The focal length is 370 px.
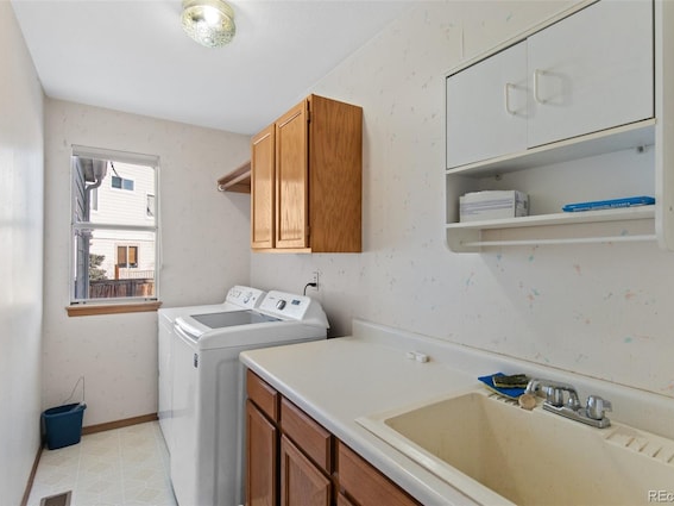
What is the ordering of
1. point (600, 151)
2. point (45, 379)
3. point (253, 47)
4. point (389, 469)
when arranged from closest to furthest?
point (389, 469) → point (600, 151) → point (253, 47) → point (45, 379)

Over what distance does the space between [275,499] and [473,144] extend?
1.46 meters

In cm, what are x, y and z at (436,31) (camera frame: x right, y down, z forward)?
(43, -96, 160)

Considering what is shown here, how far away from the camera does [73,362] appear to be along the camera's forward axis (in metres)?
2.85

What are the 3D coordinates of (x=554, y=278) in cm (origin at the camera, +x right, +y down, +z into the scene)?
(69, 8, 116)

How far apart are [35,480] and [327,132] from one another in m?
2.70

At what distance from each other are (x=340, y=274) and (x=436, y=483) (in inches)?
60.6

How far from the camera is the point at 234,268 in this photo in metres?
3.50

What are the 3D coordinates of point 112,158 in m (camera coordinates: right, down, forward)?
(-1.80, -0.75, 3.03)

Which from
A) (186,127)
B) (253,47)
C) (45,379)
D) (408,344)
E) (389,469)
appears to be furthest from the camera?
(186,127)

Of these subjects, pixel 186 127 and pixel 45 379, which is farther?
pixel 186 127

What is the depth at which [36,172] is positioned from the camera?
2.35m

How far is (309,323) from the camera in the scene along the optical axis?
6.73 feet

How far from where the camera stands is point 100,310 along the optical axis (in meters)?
2.92

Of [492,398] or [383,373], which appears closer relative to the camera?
[492,398]

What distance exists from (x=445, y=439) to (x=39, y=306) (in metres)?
2.77

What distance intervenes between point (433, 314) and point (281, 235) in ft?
3.30

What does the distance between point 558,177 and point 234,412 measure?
5.57 ft

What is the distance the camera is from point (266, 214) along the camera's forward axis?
2.35m

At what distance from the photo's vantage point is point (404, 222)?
176cm

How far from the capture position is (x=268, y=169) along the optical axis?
2.32 metres

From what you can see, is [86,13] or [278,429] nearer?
[278,429]

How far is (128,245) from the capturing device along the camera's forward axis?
3098 millimetres
